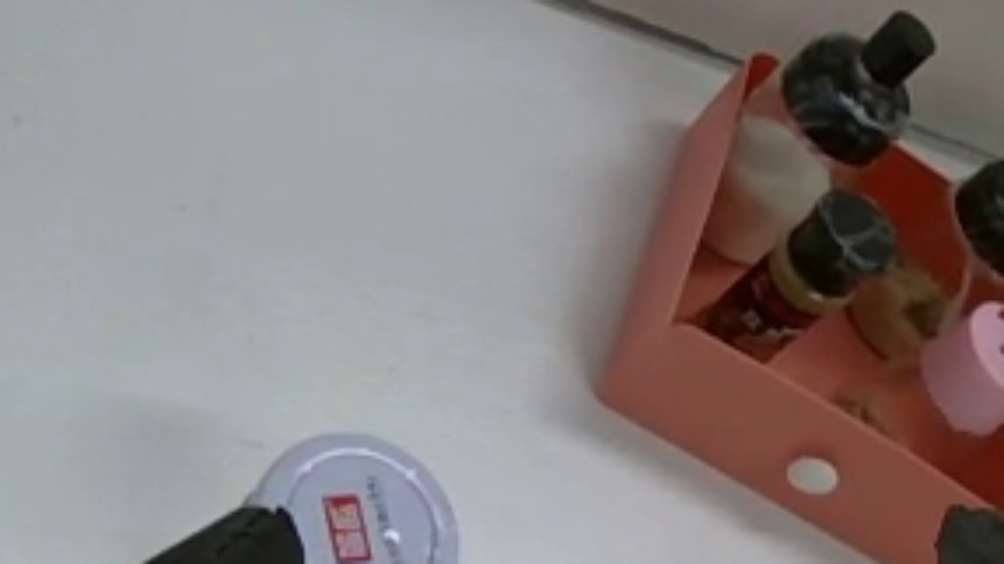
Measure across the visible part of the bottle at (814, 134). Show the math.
Real size ≈ 5.8 cm
Edge pixels: (763, 83), (855, 174)
Size in pixels = √((855 − 763)² + (174 − 83)²) = 129 px
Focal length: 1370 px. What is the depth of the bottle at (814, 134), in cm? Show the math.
Depth = focal length × real size ÷ size in pixels = 1370 × 5.8 ÷ 129 = 61.6 cm
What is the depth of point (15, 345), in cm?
45.3
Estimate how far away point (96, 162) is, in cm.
50.2
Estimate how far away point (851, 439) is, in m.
0.57
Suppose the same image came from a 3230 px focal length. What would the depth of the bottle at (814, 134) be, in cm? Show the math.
Depth = focal length × real size ÷ size in pixels = 3230 × 5.8 ÷ 129 = 145.2 cm
